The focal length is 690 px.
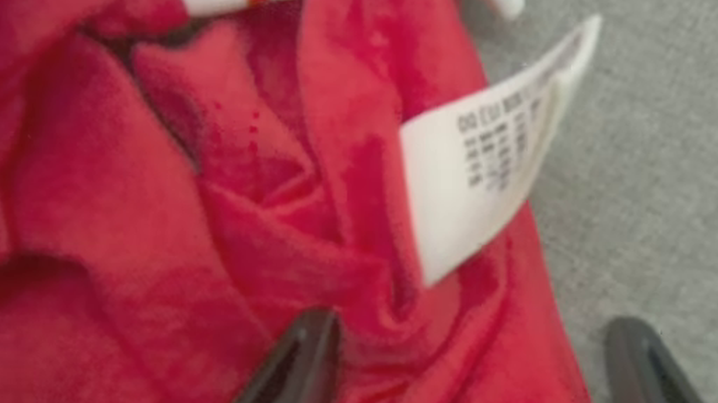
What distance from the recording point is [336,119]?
0.099 m

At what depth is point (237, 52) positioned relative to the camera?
10.5 cm

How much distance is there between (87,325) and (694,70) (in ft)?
0.343

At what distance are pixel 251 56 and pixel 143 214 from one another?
29 mm

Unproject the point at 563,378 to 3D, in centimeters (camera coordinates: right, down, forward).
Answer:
(2.7, 2.4, 8.8)

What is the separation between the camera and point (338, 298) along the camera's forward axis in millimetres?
94

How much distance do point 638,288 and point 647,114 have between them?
33mm

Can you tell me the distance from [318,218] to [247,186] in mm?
11

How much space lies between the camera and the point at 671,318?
93 millimetres

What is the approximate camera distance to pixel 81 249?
0.091m

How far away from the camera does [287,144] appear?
99mm

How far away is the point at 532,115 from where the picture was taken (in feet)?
0.282

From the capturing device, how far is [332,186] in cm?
9.6

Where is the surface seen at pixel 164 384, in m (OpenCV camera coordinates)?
(-0.025, 0.023, 0.090)

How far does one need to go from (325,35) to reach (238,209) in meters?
0.028

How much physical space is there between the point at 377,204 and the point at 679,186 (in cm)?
5.0

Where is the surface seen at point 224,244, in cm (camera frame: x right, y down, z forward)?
(-1.8, 0.6, 9.8)

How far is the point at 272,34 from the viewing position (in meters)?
0.108
